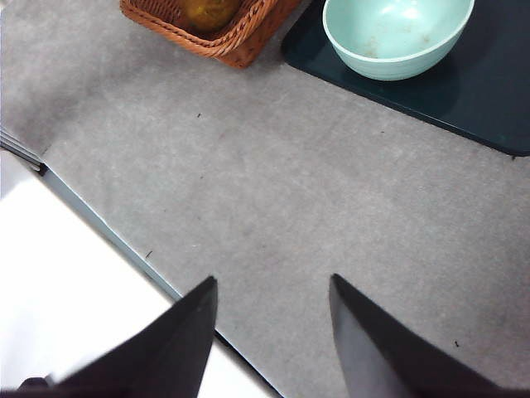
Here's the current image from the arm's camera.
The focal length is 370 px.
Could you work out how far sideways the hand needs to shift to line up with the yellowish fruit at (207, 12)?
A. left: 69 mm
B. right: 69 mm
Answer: A.
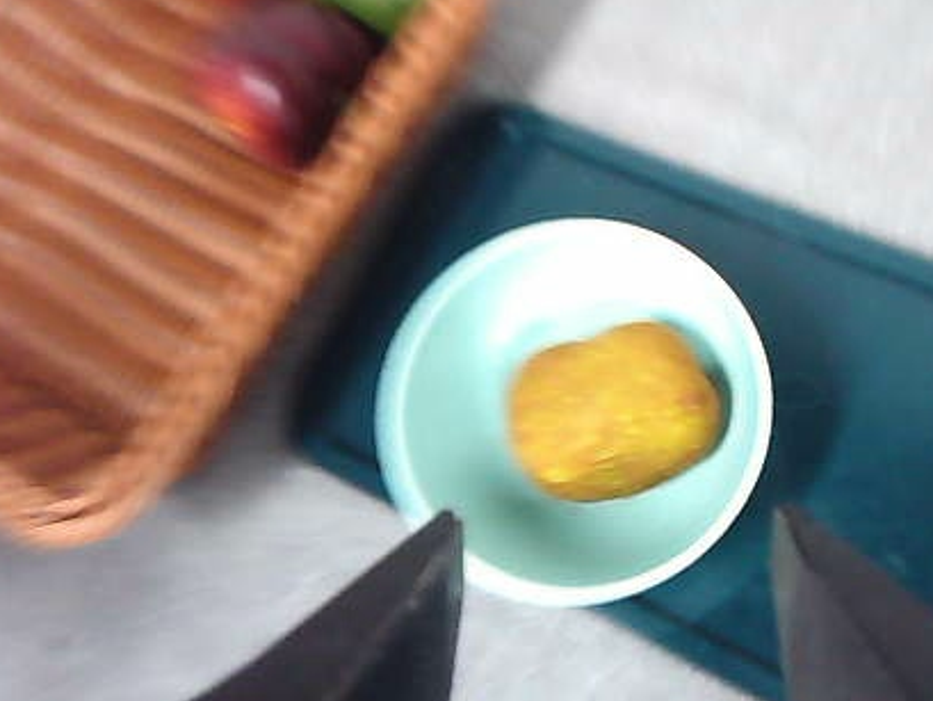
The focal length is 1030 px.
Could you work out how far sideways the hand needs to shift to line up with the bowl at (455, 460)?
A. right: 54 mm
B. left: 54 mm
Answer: B.
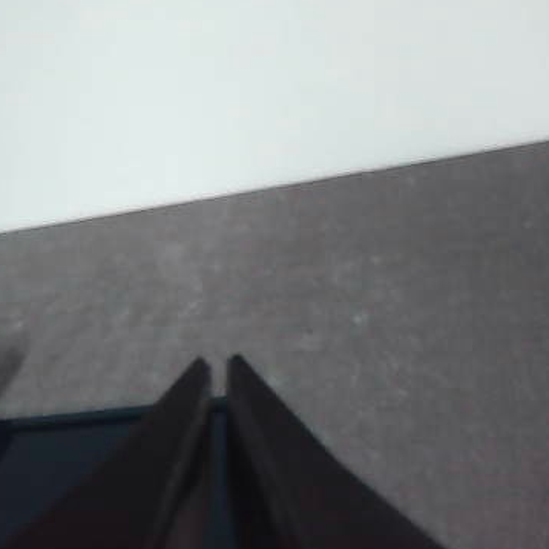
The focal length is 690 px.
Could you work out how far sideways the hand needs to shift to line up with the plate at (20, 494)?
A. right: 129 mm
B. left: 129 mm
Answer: B.
